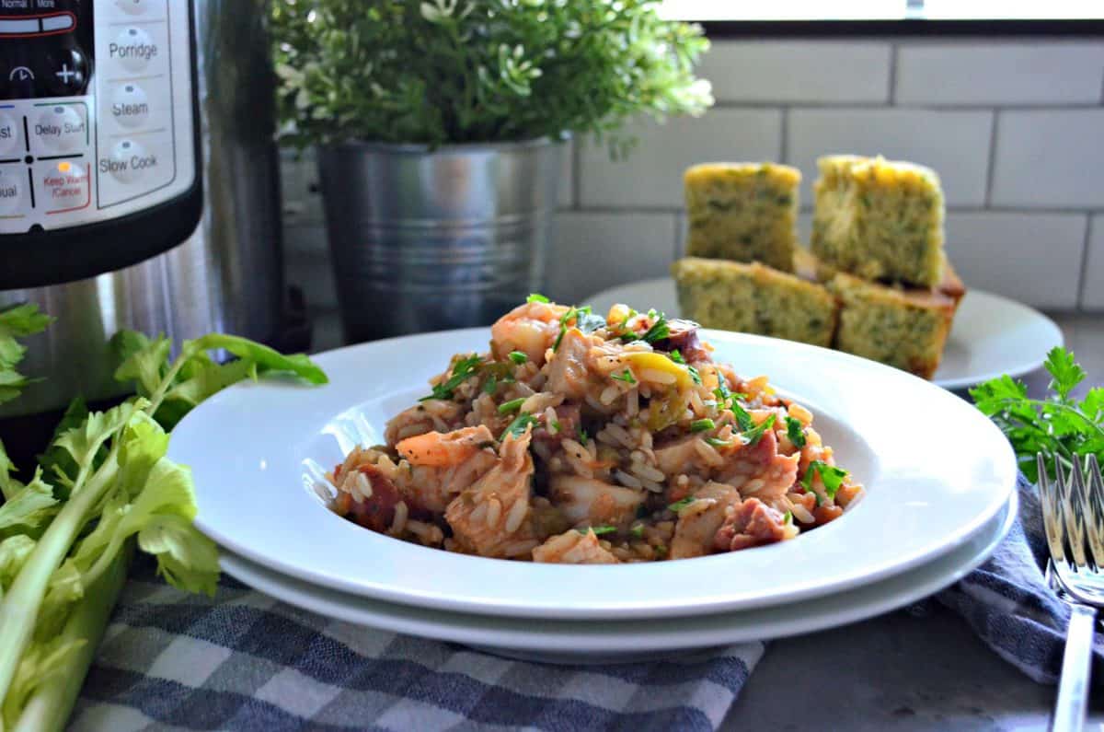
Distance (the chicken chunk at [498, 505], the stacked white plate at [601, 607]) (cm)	8
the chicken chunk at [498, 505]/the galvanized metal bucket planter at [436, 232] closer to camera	chicken chunk
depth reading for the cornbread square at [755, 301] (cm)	83
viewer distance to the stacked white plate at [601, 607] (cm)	51
